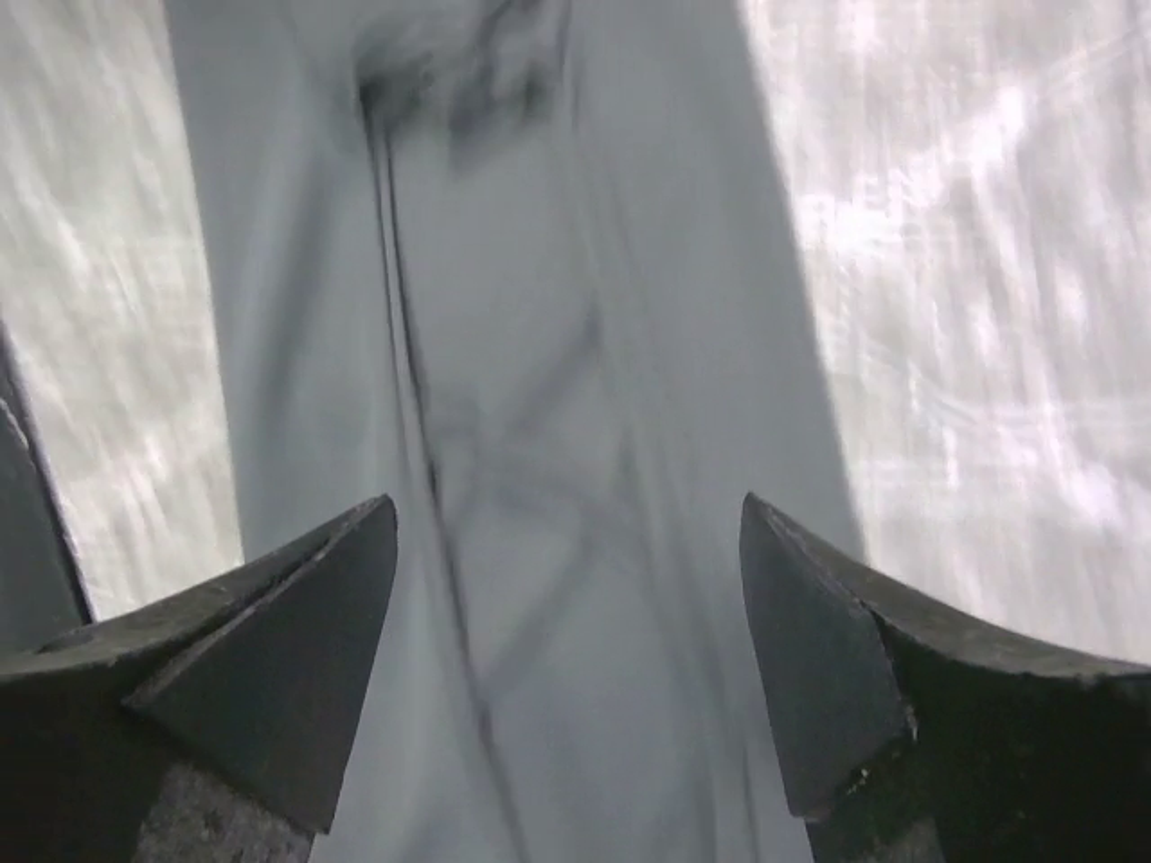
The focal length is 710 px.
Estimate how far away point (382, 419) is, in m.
0.310
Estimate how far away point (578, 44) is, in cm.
29.5
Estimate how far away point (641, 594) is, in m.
0.295
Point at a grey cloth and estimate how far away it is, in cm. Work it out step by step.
Pixel: (533, 328)
Edges: (234, 466), (822, 382)
Span in the image = sqrt((822 - 234)^2 + (466 - 382)^2) = 594 px
Real span ≈ 26.0 cm
Depth = focal length * real span / span in the image = 710 * 26.0 / 594 = 31.1 cm
